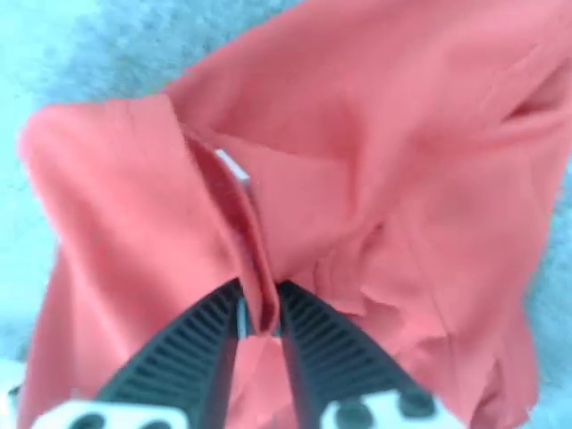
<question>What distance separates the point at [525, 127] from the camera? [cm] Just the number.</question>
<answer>14.4</answer>
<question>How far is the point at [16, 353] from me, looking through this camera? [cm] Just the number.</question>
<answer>21.2</answer>
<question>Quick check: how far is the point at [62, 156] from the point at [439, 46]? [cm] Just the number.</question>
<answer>14.0</answer>
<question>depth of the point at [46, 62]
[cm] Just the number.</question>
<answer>16.4</answer>
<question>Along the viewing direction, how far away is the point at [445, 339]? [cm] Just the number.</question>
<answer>16.3</answer>
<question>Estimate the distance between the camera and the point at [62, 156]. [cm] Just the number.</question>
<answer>15.0</answer>
